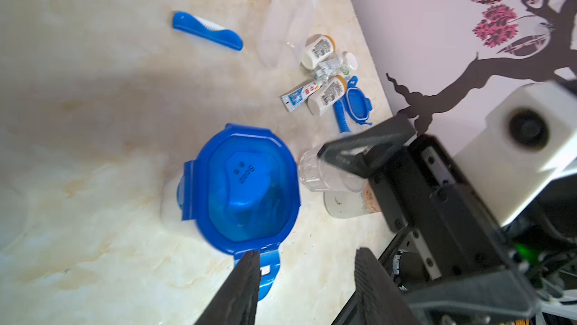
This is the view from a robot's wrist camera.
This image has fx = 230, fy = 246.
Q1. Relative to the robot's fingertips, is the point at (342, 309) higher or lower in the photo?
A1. lower

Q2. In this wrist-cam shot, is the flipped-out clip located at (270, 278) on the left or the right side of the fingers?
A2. left

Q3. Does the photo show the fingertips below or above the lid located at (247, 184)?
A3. below

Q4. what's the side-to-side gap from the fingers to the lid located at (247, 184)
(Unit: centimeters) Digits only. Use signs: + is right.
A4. -4.1

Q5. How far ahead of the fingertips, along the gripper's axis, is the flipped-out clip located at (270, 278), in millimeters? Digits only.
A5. 37

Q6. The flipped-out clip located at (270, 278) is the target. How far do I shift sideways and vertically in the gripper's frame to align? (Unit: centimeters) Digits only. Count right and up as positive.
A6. (-2.4, -6.7)

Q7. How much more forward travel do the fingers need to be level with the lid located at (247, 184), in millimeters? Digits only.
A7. 68

